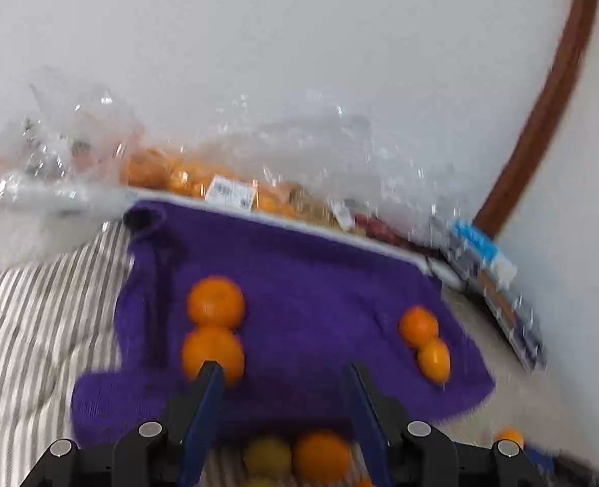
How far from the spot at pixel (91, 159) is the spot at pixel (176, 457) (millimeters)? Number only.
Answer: 265
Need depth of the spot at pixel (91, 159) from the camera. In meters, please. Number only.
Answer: 0.230
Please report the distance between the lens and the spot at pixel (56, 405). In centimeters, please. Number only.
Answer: 12.4
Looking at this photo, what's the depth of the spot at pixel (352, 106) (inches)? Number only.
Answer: 18.6
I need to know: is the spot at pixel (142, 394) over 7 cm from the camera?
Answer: Yes
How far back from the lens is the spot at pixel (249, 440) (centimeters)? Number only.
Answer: 14.8
